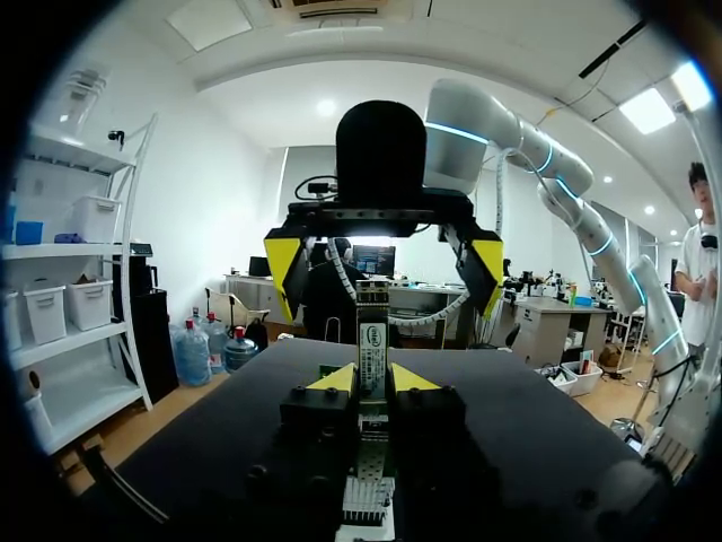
<question>For my depth test, please say which of the optical module near x=372, y=350 and pixel x=192, y=287 is the farther object.</question>
<answer>pixel x=192, y=287</answer>
<question>For my depth test, please say which of pixel x=214, y=121 and pixel x=535, y=211 is the farther object.</question>
<answer>pixel x=535, y=211</answer>
<question>For my depth test, please say which of pixel x=501, y=142 and pixel x=454, y=320 is the farther object.</question>
<answer>pixel x=454, y=320</answer>
<question>Estimate how far from the lens pixel x=272, y=120 is. Report lengths in centimeters. Roughly is fine.</question>
<answer>214</answer>
<question>How far from the camera would you say pixel x=422, y=271 is? Report lengths in centimeters. Roughly is fine.</question>
<answer>294</answer>
<question>Estimate the true distance between the optical module near x=372, y=350 and pixel x=454, y=320. Report lengths in centimeters. Roughly is fine.</question>
<answer>298</answer>
<question>distance pixel x=272, y=120 and pixel x=501, y=142
Report lengths in centimeters. Roughly is fine.</question>
<answer>282</answer>
<question>Straight-line distance, pixel x=214, y=121 to pixel x=422, y=271? Report lengths in centimeters. Roughly is fine.</question>
<answer>303</answer>
